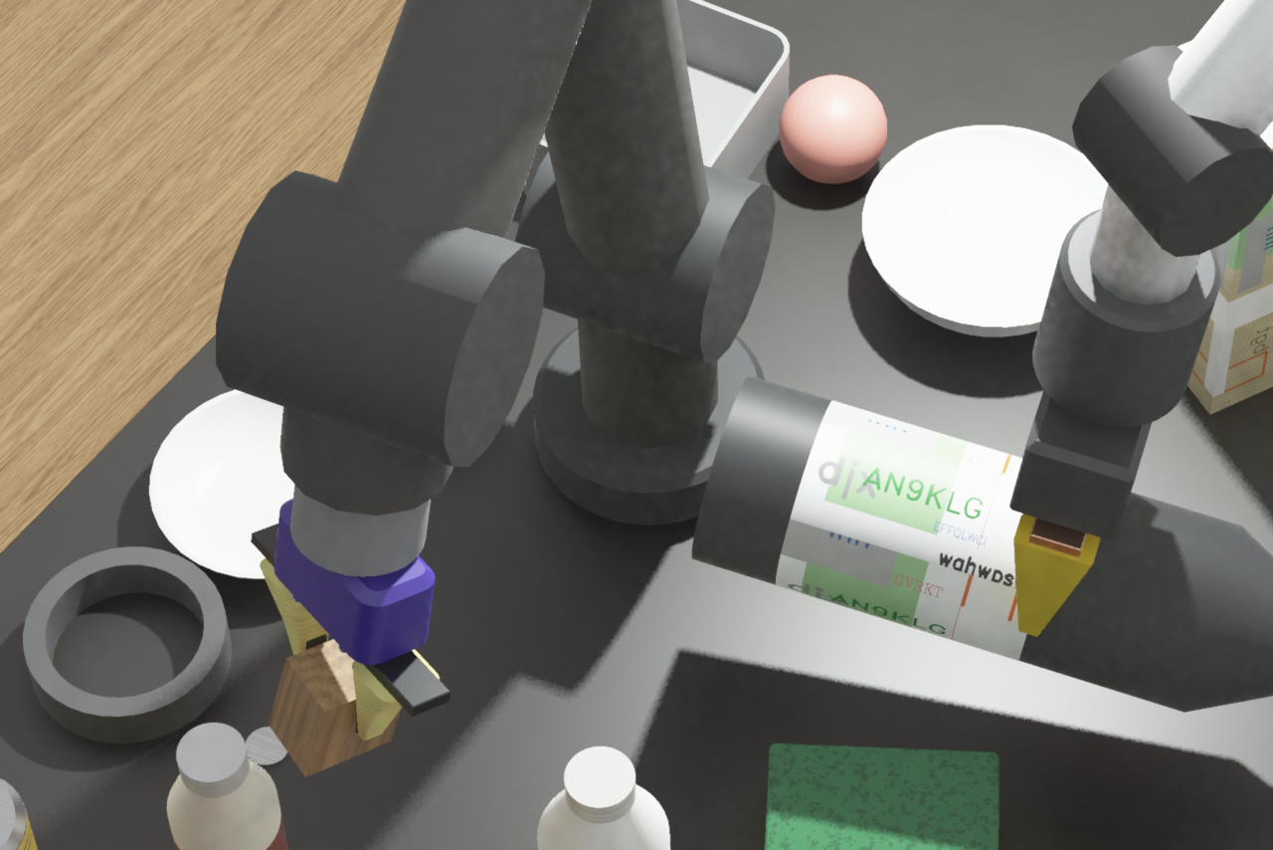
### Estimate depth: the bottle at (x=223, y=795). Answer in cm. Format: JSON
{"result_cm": 161}

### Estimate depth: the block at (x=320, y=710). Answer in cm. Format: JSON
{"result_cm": 152}

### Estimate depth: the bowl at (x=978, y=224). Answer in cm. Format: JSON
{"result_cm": 195}

